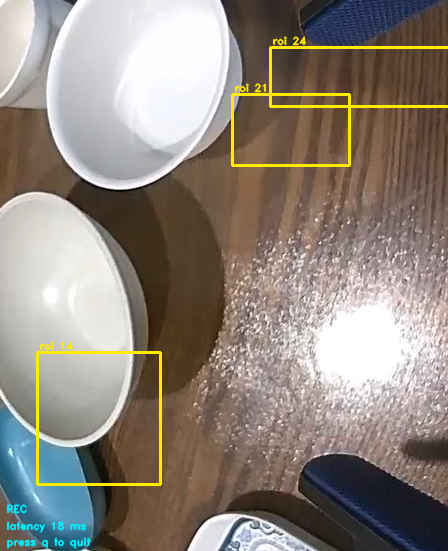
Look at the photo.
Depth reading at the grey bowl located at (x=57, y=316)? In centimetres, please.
Roughly 29.9 centimeters.

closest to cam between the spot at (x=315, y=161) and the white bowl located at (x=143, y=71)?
The spot at (x=315, y=161).

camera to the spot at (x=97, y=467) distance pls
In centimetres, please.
Roughly 32.1 centimeters.

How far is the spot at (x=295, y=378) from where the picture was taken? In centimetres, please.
Roughly 23.2 centimeters.

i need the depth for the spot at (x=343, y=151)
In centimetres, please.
Roughly 20.8 centimeters.

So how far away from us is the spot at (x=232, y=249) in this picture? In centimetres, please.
Roughly 24.4 centimeters.

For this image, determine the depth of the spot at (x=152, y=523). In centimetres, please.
Roughly 29.7 centimeters.

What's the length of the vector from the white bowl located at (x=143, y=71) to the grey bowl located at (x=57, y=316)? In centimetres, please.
Roughly 16.1 centimeters.

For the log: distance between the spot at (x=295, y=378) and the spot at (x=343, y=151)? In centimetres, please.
Roughly 10.9 centimeters.

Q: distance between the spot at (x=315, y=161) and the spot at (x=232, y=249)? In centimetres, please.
Roughly 6.1 centimeters.

